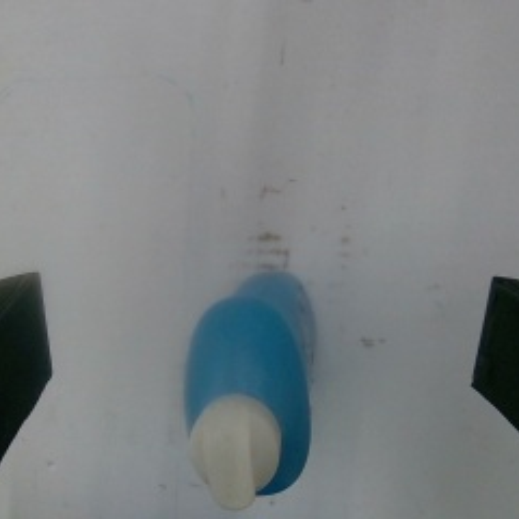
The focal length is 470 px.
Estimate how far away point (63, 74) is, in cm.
37.1
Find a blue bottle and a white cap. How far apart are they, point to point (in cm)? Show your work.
Blue bottle: at (247, 405), depth: about 16.9 cm
White cap: at (236, 435), depth: about 16.0 cm
Gap in the image plane: about 0.9 cm
Depth gap = 16.9 - 16.0 = 0.9 cm
Distance = sqrt(gap in the image plane^2 + depth gap^2) = sqrt(0.9^2 + 0.9^2) = 1.3 cm
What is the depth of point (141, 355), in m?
0.373
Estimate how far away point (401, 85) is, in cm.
31.8
